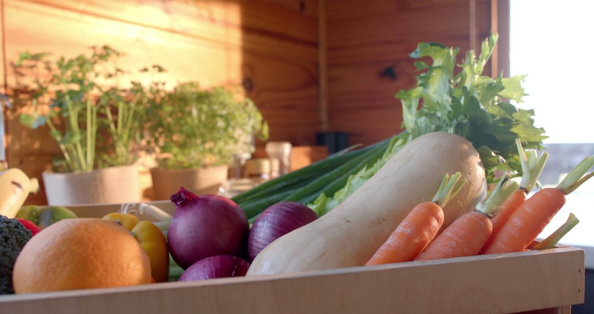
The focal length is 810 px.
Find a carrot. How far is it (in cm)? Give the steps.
Pixel: (522, 191)
Edge pixels: (483, 249), (535, 151)
Size in pixels = √((535 - 483)² + (249 - 151)²) = 111 px
True size ≈ 9.2 cm
Distance = focal length × true size / size in pixels = 810 × 9.2 / 111 = 67.1 cm
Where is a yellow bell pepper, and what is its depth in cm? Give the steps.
Pixel: (147, 242)
Edge pixels: (125, 214), (169, 275)
Size in pixels = √((169 - 125)² + (275 - 214)²) = 75 px
True size ≈ 6.7 cm
Distance = focal length × true size / size in pixels = 810 × 6.7 / 75 = 72.4 cm
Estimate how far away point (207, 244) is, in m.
0.719
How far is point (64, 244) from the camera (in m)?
0.562
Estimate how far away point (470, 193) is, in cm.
73.5
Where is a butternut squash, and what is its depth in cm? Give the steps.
Pixel: (378, 207)
Edge pixels: (246, 275), (476, 151)
Size in pixels = √((476 - 246)² + (275 - 151)²) = 261 px
True size ≈ 22.9 cm
Distance = focal length × true size / size in pixels = 810 × 22.9 / 261 = 71.1 cm
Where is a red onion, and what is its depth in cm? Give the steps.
Pixel: (205, 228)
Edge pixels: (167, 231), (249, 225)
Size in pixels = √((249 - 167)² + (231 - 225)²) = 82 px
True size ≈ 7.5 cm
Distance = focal length × true size / size in pixels = 810 × 7.5 / 82 = 74.1 cm
